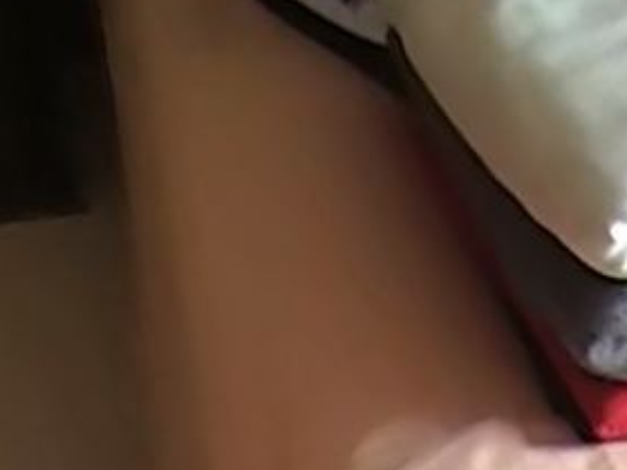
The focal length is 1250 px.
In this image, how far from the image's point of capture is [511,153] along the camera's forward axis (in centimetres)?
50.2

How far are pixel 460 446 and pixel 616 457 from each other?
0.066 metres

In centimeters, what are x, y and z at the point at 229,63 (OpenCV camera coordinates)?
(-6.5, -13.4, 98.8)

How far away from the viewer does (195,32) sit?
3.262 ft

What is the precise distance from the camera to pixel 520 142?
0.484 metres

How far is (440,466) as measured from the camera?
514 millimetres

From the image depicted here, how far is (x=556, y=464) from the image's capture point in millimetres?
514

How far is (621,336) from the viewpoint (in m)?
0.490

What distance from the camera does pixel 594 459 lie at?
51.9cm

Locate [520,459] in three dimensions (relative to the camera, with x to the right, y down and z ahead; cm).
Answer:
(8.6, 9.3, 51.5)

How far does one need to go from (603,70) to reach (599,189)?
77 mm

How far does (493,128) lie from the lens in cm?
52.1

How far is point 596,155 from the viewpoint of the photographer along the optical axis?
0.442 metres

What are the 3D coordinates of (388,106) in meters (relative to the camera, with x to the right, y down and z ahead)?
(0.055, -0.093, 0.907)
